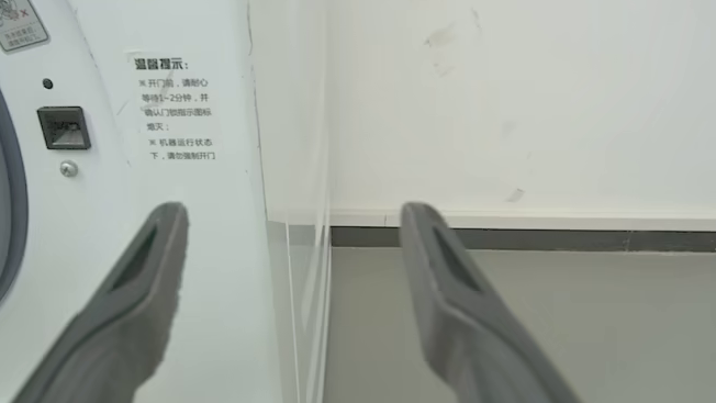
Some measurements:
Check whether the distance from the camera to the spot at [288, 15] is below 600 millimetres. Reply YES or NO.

YES.

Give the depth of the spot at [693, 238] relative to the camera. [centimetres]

About 95.8 centimetres.

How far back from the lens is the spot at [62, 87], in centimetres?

About 23.9 centimetres.

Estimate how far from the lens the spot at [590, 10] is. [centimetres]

About 78.7 centimetres.

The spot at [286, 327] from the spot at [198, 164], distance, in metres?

About 0.123 metres.

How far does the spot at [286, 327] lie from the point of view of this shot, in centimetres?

About 31.5 centimetres.

